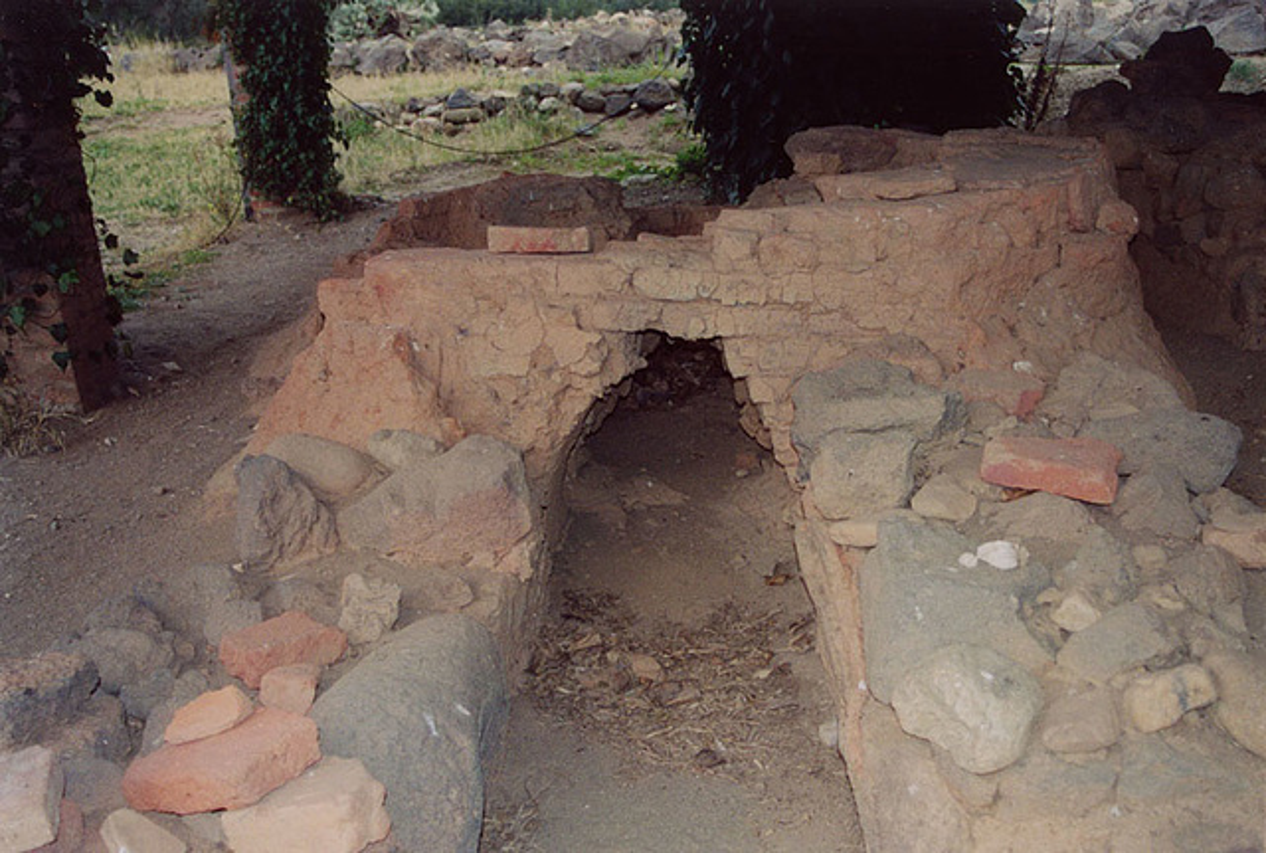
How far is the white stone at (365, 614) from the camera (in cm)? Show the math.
Opposite edges: (359, 572), (359, 646)
Real size ≈ 24.6 cm
Size in the image = 646 − 572 = 74 px
Focal length ≈ 1130 px
Distance = focal length × real size / size in the image = 1130 × 24.6 / 74 = 375.6 cm
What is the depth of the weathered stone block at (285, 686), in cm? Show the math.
Opposite edges: (258, 687), (318, 687)
Real size ≈ 17.4 cm
Size in the image = 318 − 258 = 60 px
Distance = focal length × real size / size in the image = 1130 × 17.4 / 60 = 327.7 cm
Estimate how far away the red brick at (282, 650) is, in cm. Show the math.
Opposite edges: (221, 666), (339, 628)
Real size ≈ 38.4 cm
Size in the image = √((339 − 221)² + (666 − 628)²) = 124 px
Distance = focal length × real size / size in the image = 1130 × 38.4 / 124 = 349.9 cm
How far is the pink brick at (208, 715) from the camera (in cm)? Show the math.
Opposite edges: (163, 734), (254, 703)
Real size ≈ 25.9 cm
Size in the image = √((254 − 163)² + (734 − 703)²) = 96 px
Distance = focal length × real size / size in the image = 1130 × 25.9 / 96 = 304.9 cm
